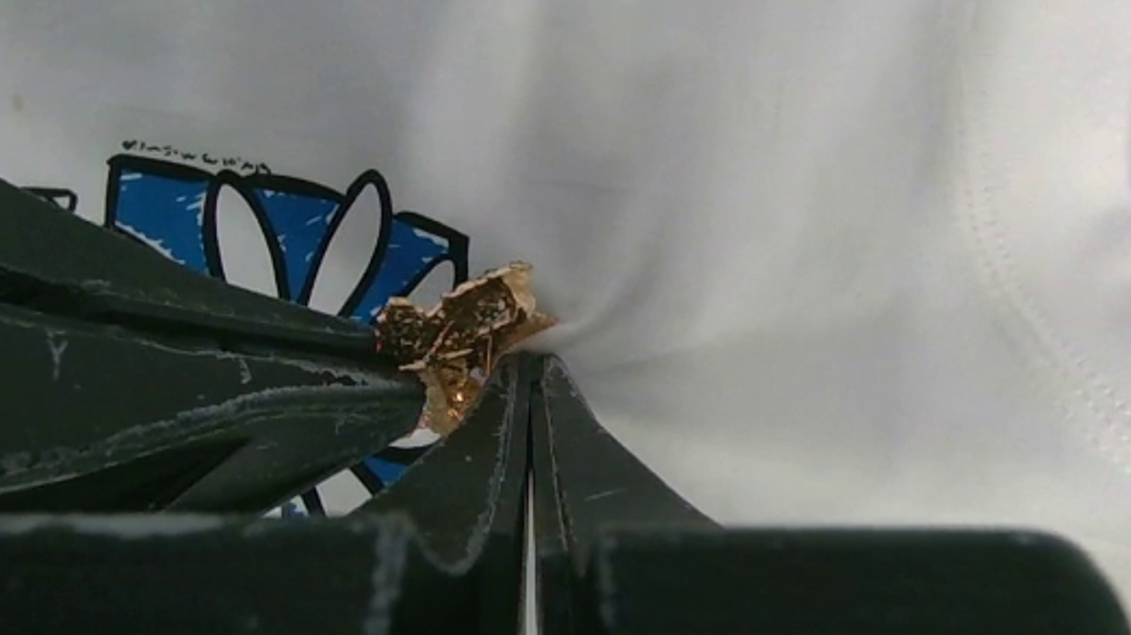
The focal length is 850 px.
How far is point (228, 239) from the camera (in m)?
0.151
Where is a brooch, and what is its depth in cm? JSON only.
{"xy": [458, 334], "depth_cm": 13.8}
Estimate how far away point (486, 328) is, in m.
0.140
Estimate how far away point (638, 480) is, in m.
0.089
